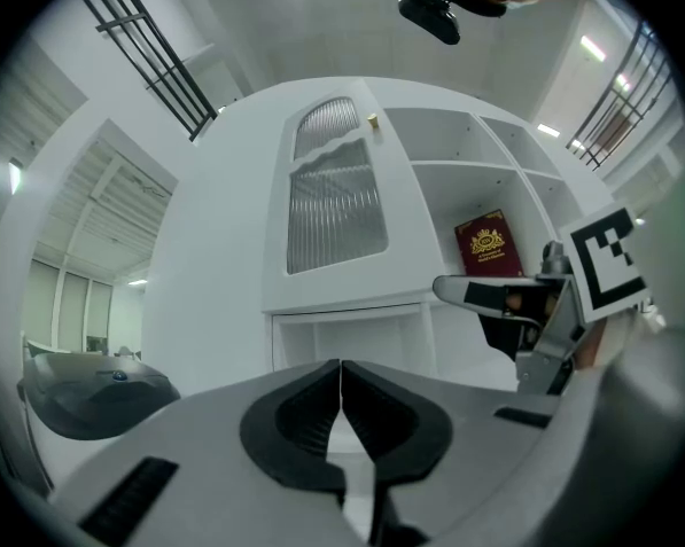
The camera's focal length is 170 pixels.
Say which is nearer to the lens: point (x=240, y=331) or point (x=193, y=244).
Point (x=240, y=331).
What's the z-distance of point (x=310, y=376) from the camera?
8.2 centimeters.
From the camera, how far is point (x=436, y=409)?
5.1 centimeters.
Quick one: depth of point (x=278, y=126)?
93.0 centimeters.
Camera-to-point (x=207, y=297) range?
63.9 centimeters.
